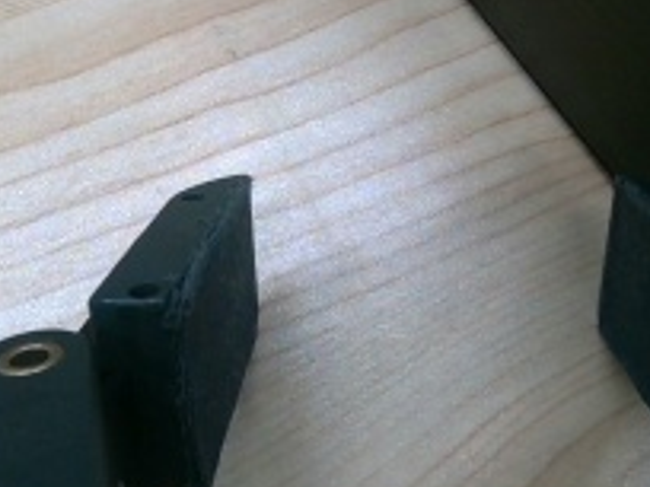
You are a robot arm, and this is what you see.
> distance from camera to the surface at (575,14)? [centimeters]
Maybe 10.2 centimeters.
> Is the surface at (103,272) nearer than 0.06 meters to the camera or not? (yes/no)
No
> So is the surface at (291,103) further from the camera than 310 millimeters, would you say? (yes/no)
No
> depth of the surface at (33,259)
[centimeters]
11.5 centimeters.
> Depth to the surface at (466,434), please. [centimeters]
Its depth is about 9.7 centimeters.
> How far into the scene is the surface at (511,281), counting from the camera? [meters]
I'd say 0.107 meters.
